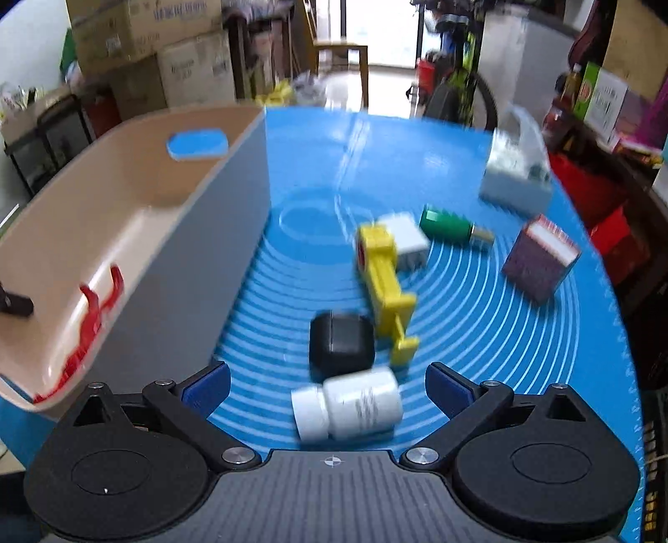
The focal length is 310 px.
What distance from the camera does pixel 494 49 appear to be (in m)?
1.08

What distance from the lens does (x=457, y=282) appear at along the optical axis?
26.4 centimetres

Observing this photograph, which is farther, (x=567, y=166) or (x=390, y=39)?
(x=390, y=39)

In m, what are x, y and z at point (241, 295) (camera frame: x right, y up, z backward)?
(-0.079, -0.001, -0.257)

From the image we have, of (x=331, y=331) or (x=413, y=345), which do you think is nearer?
(x=413, y=345)

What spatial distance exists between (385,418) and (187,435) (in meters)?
0.12

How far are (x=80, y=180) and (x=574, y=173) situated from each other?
3.902 feet

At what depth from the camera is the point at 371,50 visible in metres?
2.29

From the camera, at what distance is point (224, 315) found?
0.730 feet

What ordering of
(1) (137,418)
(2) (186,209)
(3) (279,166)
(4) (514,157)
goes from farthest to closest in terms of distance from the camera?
(3) (279,166) → (4) (514,157) → (2) (186,209) → (1) (137,418)

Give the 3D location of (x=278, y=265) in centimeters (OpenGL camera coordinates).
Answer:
(-5.1, 2.6, -27.9)

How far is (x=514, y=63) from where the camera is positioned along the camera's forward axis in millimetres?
911

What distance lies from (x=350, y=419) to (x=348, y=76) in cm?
260.1

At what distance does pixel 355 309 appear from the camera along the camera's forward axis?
0.25 m

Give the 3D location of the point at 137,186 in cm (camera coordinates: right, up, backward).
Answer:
(-24.0, 13.1, -30.8)

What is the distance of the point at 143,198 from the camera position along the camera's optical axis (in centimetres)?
32.2

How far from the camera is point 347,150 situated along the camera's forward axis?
0.41 meters

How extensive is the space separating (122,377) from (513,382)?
0.824 feet

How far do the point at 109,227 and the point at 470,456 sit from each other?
0.38 metres

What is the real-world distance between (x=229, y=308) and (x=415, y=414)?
156 mm

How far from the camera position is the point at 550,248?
0.21 meters

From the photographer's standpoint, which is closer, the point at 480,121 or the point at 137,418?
the point at 137,418

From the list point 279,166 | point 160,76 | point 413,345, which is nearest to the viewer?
point 413,345
